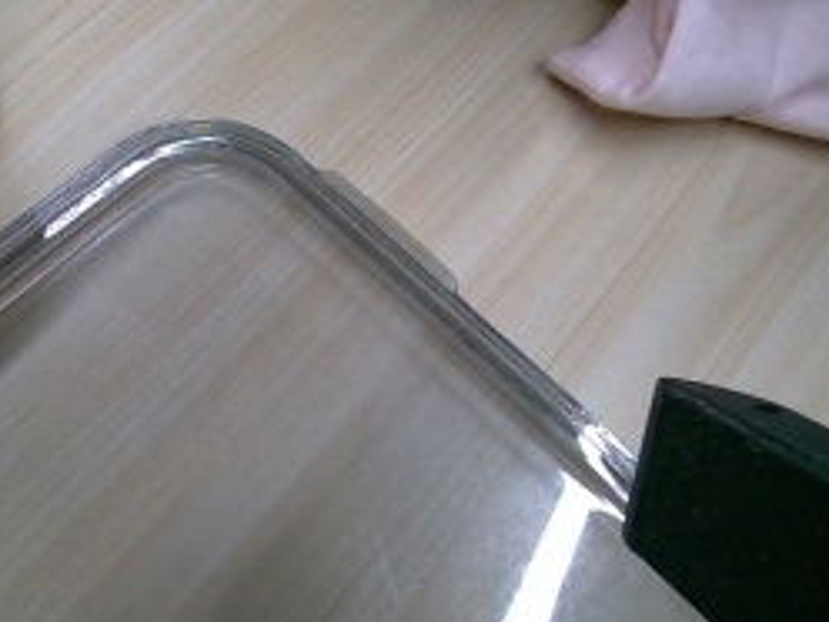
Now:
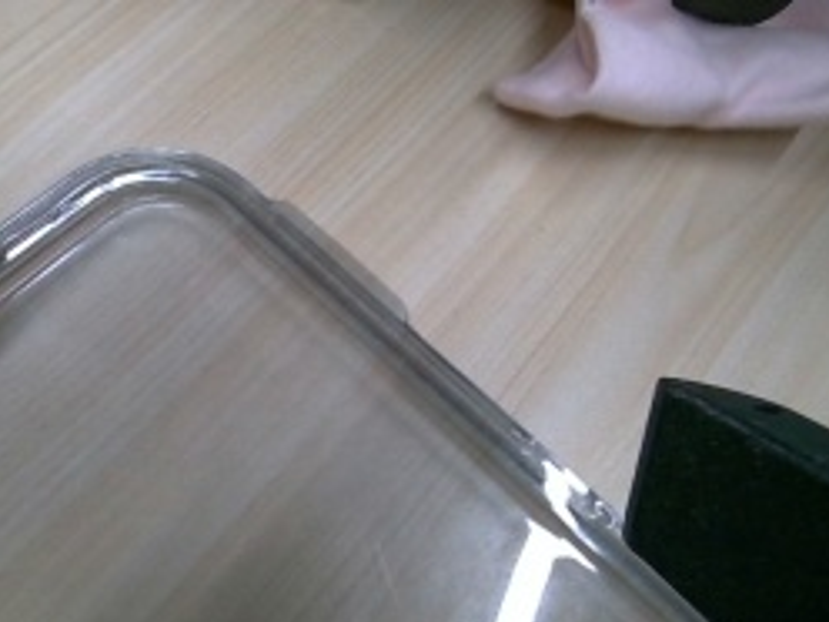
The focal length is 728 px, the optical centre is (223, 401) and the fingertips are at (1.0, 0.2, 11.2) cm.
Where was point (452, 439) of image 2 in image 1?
[503, 408]
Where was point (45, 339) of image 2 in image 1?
[97, 307]
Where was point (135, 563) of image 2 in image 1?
[189, 530]
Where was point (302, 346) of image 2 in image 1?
[352, 315]
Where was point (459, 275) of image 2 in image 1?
[507, 246]
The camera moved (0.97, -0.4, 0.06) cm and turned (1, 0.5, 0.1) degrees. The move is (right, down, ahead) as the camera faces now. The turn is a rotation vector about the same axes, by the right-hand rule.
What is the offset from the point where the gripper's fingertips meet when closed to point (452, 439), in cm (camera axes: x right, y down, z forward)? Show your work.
In image 1: (503, 408)
Lens distortion: small
Corrected for the turn = (503, 408) rotated by (-1, -0.5, -0.1) degrees = (496, 420)
Disparity in x = 496 - 452 = 44 px
Pixels from centre = 496 - 223 = 273 px
Depth = (focal length × move right - pixels from centre × move ahead) / disparity = (728 × 0.97 - 273 × 0.06) / 44 = (706.16 - 16.38) / 44 = 689.78 / 44 = 15.7 cm
Right of the camera = (x - centre x) × depth / focal length = (452 - 223) × 15.7 / 728 = 4.9 cm
Down from the camera = (y - centre y) × depth / focal length = (439 - 401) × 15.7 / 728 = 0.8 cm
From the fingertips = (right, down, depth) - fingertips = (4.9, 0.8, 15.7) - (1.0, 0.2, 11.2) = (3.9, 0.6, 4.5) cm
Between the fingers? no
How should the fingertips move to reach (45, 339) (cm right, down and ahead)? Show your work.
In image 1: (97, 307)
Lens distortion: small
Corrected for the turn = (97, 307) rotated by (-1, -0.5, -0.1) degrees = (91, 320)
Disparity in x = 91 - 45 = 46 px
Pixels from centre = 91 - 223 = -132 px
Depth = (focal length × move right - pixels from centre × move ahead) / disparity = (728 × 0.97 - (-132) × 0.06) / 46 = (706.16 - (-7.92)) / 46 = 714.08 / 46 = 15.5 cm
Right of the camera = (x - centre x) × depth / focal length = (45 - 223) × 15.5 / 728 = -3.8 cm
Down from the camera = (y - centre y) × depth / focal length = (339 - 401) × 15.5 / 728 = -1.3 cm
From the fingertips = (right, down, depth) - fingertips = (-3.8, -1.3, 15.5) - (1.0, 0.2, 11.2) = (-4.8, -1.5, 4.3) cm
Between the fingers? no
